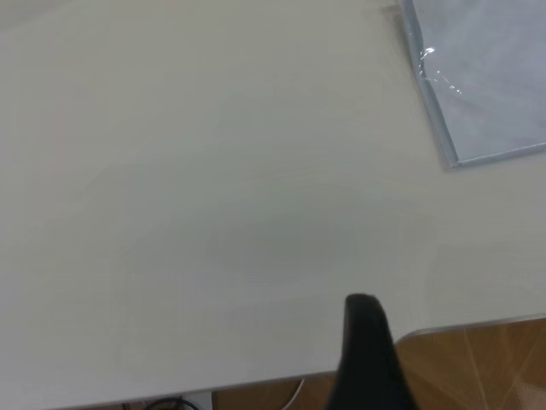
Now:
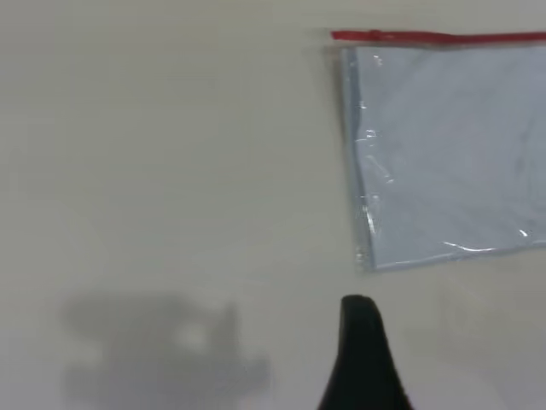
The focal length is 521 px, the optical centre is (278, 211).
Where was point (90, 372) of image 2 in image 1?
[212, 258]
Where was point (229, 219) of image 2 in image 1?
[317, 137]
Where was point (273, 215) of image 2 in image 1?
[355, 130]
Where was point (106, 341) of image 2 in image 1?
[222, 234]
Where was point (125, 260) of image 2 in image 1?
[234, 174]
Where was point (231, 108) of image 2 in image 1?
[310, 58]
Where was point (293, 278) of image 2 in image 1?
[380, 176]
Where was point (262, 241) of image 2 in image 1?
[348, 151]
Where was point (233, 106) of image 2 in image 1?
[311, 57]
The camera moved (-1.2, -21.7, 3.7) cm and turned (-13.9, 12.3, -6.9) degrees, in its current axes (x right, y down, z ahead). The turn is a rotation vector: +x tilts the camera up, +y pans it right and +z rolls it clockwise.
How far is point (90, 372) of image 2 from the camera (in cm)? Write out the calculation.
Match in image 1: (212, 258)
Lens distortion: small
Corrected for the turn = (212, 258) rotated by (13.9, -12.3, 6.9) degrees = (94, 114)
Parallax in y = 114 − 372 = -258 px
Pixels from centre = 114 − 211 = -97 px
Depth = (focal length × move down − pixels from centre × move ahead) ÷ parallax = (521 × (-21.7) − (-97) × 3.7) ÷ (-258) = (-11305.7 − (-358.9)) ÷ (-258) = -10946.8 ÷ (-258) = 42.4 cm
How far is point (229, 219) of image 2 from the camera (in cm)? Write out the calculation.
Match in image 1: (317, 137)
Lens distortion: small
Corrected for the turn = (317, 137) rotated by (13.9, -12.3, 6.9) degrees = (221, -2)
Parallax in y = -2 − 219 = -221 px
Pixels from centre = -2 − 211 = -213 px
Depth = (focal length × move down − pixels from centre × move ahead) ÷ parallax = (521 × (-21.7) − (-213) × 3.7) ÷ (-221) = (-11305.7 − (-788.1)) ÷ (-221) = -10517.6 ÷ (-221) = 47.6 cm
